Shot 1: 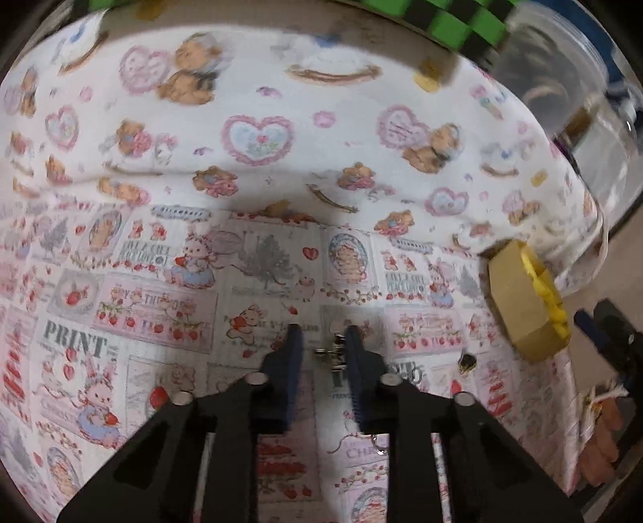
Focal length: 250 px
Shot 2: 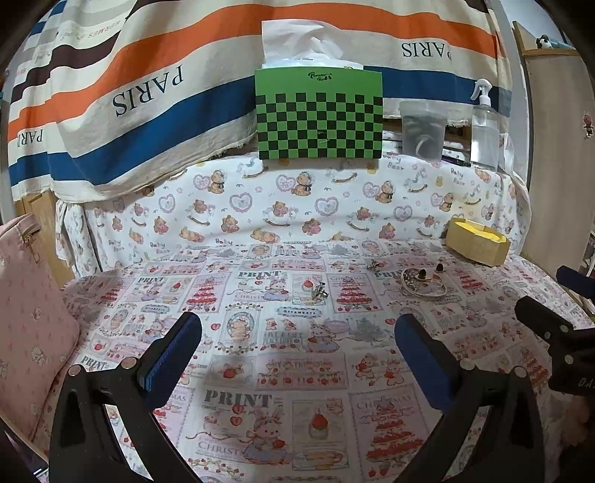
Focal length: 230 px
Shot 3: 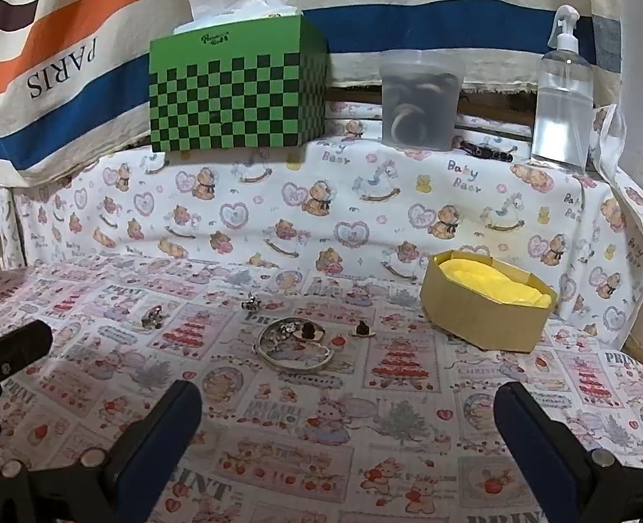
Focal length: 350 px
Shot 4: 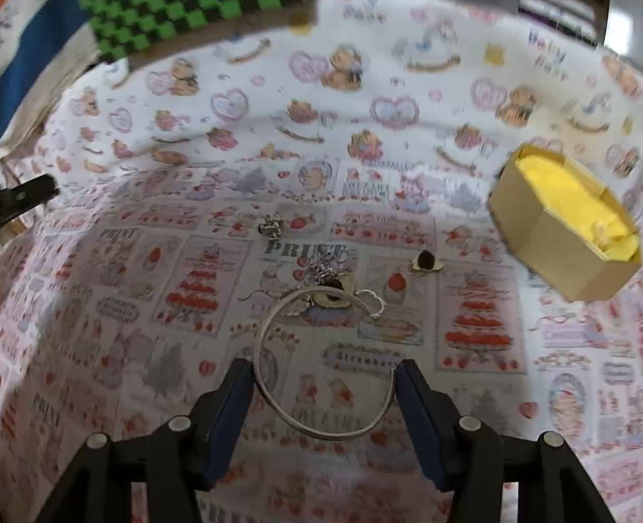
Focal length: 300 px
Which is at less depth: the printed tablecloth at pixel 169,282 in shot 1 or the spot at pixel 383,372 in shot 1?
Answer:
spot at pixel 383,372 in shot 1
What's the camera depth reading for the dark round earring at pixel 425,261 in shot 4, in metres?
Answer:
0.174
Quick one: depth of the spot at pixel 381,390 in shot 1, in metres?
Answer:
0.071
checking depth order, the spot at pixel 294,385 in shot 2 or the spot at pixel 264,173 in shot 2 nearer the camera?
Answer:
spot at pixel 294,385 in shot 2
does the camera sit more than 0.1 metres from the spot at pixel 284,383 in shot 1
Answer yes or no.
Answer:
No.
